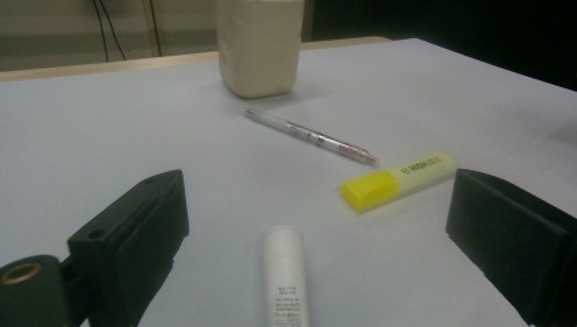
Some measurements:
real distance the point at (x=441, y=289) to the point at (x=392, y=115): 222 mm
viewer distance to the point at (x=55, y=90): 327 mm
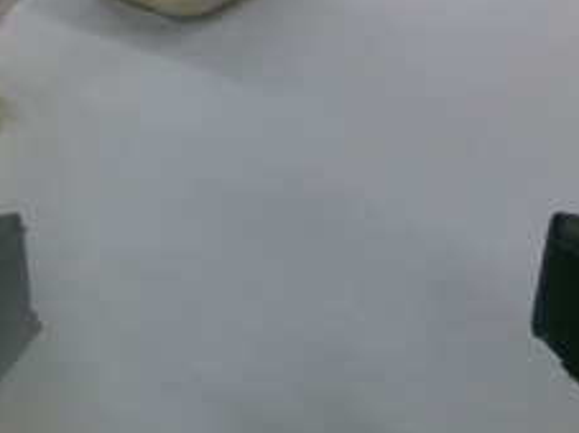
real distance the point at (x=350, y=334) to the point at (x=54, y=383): 78 mm
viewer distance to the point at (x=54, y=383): 136 mm
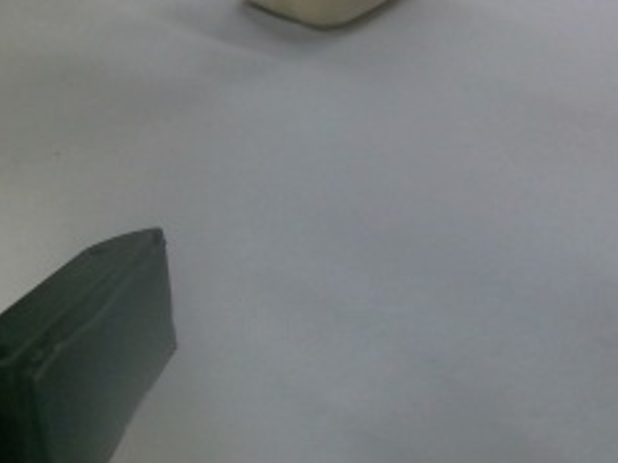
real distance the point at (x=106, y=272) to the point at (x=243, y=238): 104 mm
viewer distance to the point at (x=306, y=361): 147 mm
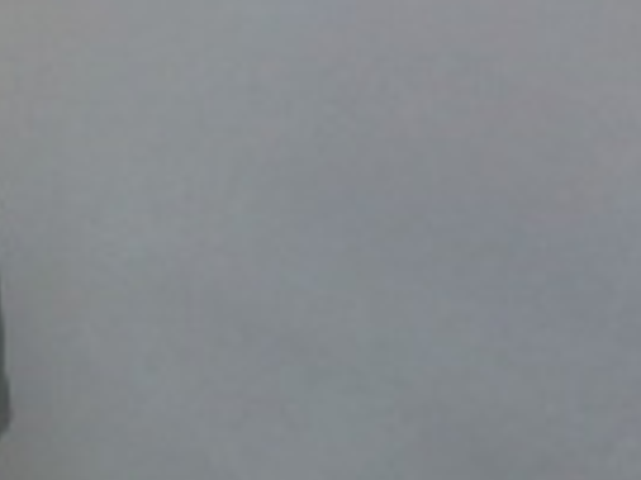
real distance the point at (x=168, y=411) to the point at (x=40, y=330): 25 mm
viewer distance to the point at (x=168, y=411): 148 mm
